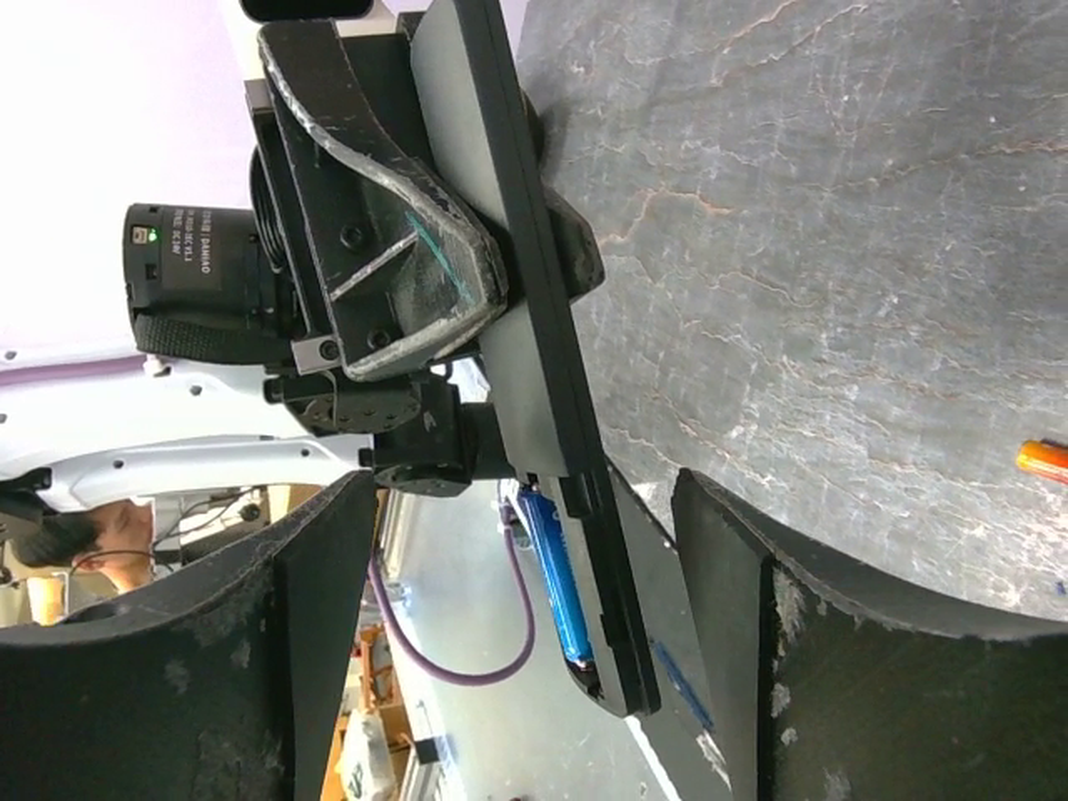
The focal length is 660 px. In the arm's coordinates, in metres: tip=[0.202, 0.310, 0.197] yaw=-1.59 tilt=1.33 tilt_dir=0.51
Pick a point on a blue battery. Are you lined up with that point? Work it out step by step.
Blue battery: pixel (536, 509)
Spot straight below the gripper: (986, 472)
Offset right in the picture ~ 0.005 m (as if seen from straight overhead; perspective puts the point's pixel left of the landing spot)
Offset up in the picture ~ -0.006 m
Picture right, in the arm's axes = (cos(yaw), sin(yaw)) = (cos(-1.59), sin(-1.59)) = (-0.019, -1.000)
Picture up, in the arm's axes = (-sin(yaw), cos(yaw)) = (1.000, -0.019)
Move = offset right * picture right + offset up * picture up = 0.005 * (-0.019, -1.000) + (-0.006) * (1.000, -0.019) = (-0.006, -0.005) m
Goal = tip + move = (0.202, 0.310) + (-0.006, -0.005) = (0.196, 0.305) m
Distance to move = sqrt((-0.006)**2 + (-0.005)**2) = 0.008 m
Lined up (within 0.02 m)? 0.008 < 0.02, so yes
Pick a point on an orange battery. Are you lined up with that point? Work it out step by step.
Orange battery: pixel (1043, 459)
Spot straight below the gripper: (986, 472)
Offset right in the picture ~ 0.023 m
Offset up in the picture ~ 0.004 m
Picture right, in the arm's axes = (cos(yaw), sin(yaw)) = (cos(-1.59), sin(-1.59)) = (-0.019, -1.000)
Picture up, in the arm's axes = (-sin(yaw), cos(yaw)) = (1.000, -0.019)
Move = offset right * picture right + offset up * picture up = 0.023 * (-0.019, -1.000) + 0.004 * (1.000, -0.019) = (0.004, -0.023) m
Goal = tip + move = (0.202, 0.310) + (0.004, -0.023) = (0.206, 0.287) m
Distance to move = sqrt(0.004**2 + (-0.023)**2) = 0.023 m
Lined up (within 0.02 m)? 0.023 >= 0.02, so no
